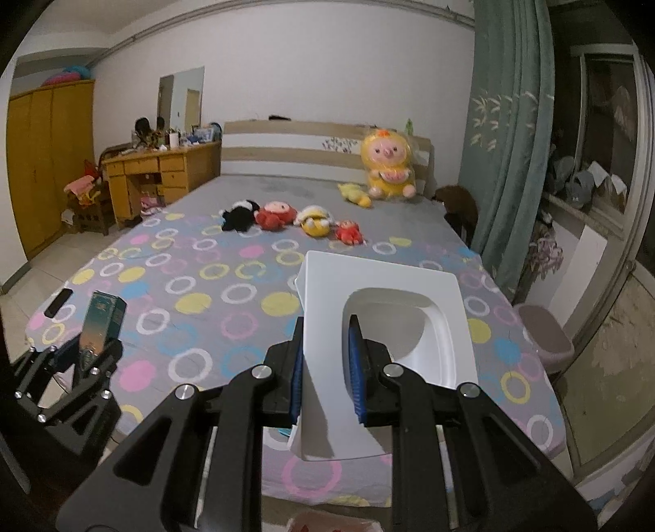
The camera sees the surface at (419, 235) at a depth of 1253 mm.
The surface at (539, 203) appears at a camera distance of 877 mm.
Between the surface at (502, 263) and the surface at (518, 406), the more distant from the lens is the surface at (502, 263).
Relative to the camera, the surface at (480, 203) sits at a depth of 1490 mm.
